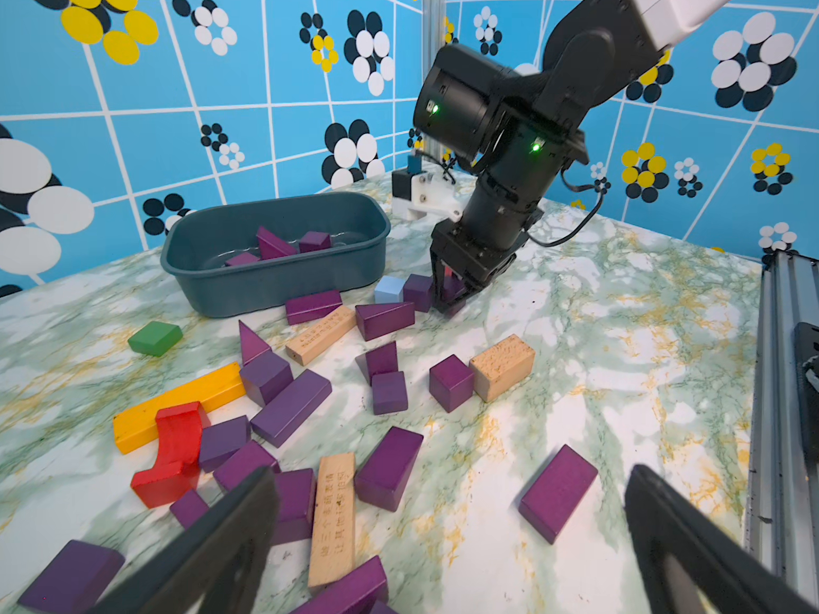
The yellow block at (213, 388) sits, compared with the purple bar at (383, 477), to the left in the photo.
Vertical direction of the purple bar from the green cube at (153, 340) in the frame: down
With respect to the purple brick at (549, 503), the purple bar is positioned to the left in the frame.
